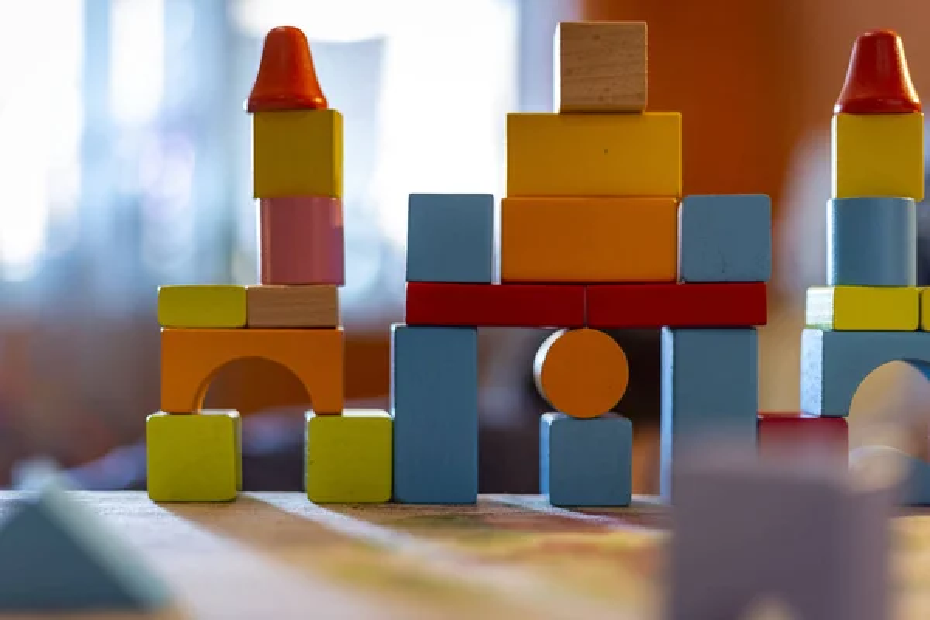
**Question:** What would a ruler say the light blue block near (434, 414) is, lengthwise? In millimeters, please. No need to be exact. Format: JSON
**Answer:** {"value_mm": 60}

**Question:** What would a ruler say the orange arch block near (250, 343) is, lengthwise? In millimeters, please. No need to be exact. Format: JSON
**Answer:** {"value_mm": 63}

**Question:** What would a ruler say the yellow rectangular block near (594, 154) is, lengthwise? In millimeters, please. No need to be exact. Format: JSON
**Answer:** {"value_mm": 60}

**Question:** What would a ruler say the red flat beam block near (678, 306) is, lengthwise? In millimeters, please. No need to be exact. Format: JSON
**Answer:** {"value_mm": 60}

